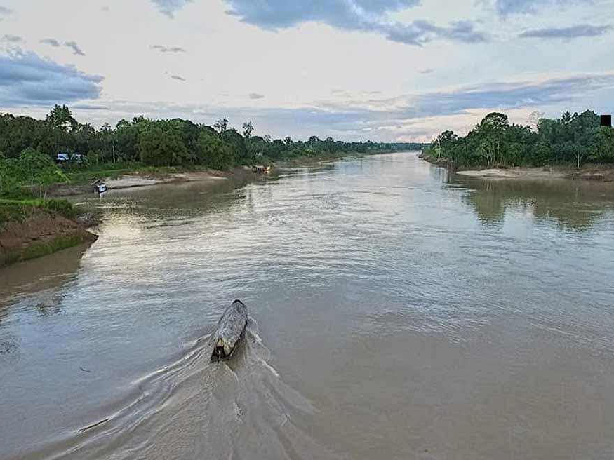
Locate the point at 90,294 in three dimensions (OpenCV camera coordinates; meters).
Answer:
(-6.38, 1.89, 14.29)

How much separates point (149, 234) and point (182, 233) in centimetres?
161

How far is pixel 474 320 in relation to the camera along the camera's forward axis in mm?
11755

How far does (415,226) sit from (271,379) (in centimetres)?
1837

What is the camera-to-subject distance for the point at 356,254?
18925mm

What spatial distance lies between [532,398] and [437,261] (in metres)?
9.71

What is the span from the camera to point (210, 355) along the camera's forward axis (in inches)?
378

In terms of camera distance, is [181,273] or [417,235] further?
[417,235]

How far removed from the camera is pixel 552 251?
1925 cm

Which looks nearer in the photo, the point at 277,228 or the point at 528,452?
the point at 528,452

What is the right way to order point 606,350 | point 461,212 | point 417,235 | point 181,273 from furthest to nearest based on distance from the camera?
point 461,212
point 417,235
point 181,273
point 606,350

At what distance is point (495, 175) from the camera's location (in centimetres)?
6914

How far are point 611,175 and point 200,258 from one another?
2206 inches

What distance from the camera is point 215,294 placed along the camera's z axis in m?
14.0

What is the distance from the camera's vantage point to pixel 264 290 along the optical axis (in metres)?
14.3

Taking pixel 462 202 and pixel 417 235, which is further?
pixel 462 202

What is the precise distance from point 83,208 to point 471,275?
29.6 meters

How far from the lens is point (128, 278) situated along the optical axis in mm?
15960

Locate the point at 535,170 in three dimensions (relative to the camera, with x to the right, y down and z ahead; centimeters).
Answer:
(3228, -849, 6842)

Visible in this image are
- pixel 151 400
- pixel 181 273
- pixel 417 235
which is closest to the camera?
pixel 151 400

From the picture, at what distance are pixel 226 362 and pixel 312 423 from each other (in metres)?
2.59

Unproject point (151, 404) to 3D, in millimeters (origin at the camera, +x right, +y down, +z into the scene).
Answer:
(-2523, 2835, 7864)

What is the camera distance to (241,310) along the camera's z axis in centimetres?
1177
